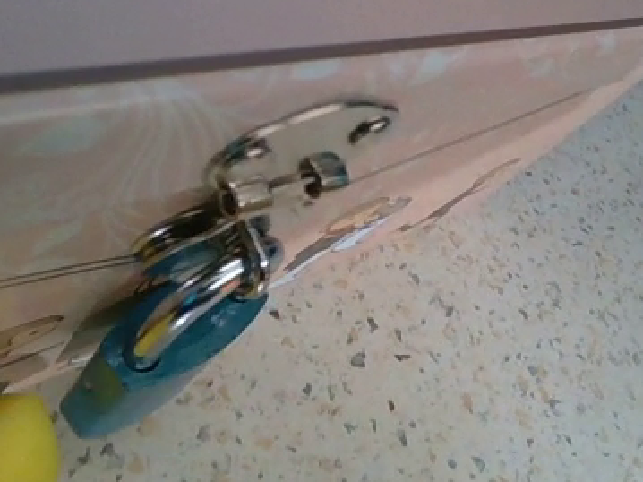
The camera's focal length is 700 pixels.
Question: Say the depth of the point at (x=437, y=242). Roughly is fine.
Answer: Close to 18 cm.

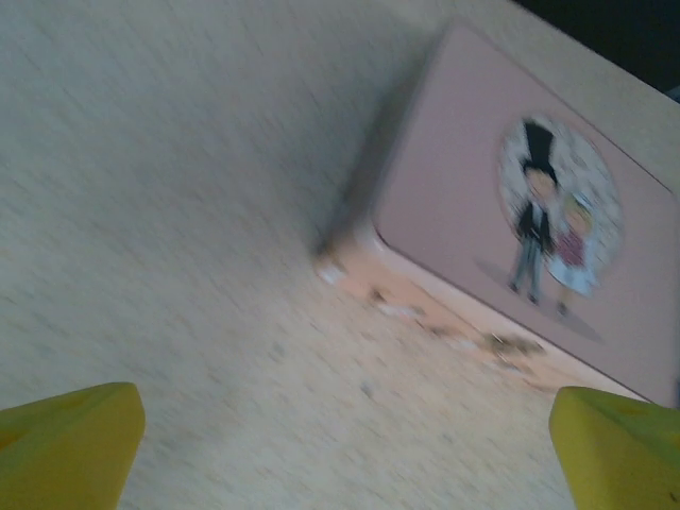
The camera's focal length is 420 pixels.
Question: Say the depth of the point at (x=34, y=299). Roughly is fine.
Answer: Close to 21 cm.

